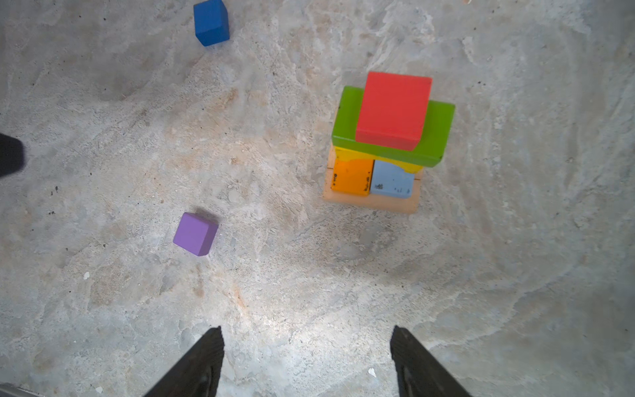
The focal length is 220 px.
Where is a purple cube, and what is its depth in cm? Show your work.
Position in the image: (195, 235)
Edges: (178, 227), (212, 241)
Size in pixels = sqrt((212 - 178)**2 + (241 - 227)**2) = 37 px
Actual size ~ 3.4 cm
Depth = focal length * actual size / size in pixels = 220 * 3.4 / 37 = 20.2 cm
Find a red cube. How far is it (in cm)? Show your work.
Position in the image: (395, 94)
Edges: (362, 103), (425, 116)
Size in pixels = sqrt((425 - 362)**2 + (116 - 103)**2) = 64 px
Actual size ~ 3.0 cm
Depth = focal length * actual size / size in pixels = 220 * 3.0 / 64 = 10.3 cm
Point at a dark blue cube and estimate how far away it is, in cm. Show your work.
Position in the image: (215, 22)
Edges: (195, 24), (228, 21)
Size in pixels = sqrt((228 - 195)**2 + (24 - 21)**2) = 33 px
Actual size ~ 3.2 cm
Depth = focal length * actual size / size in pixels = 220 * 3.2 / 33 = 21.3 cm
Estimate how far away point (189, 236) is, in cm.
20.8
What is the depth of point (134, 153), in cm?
24.1
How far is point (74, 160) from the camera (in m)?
0.255
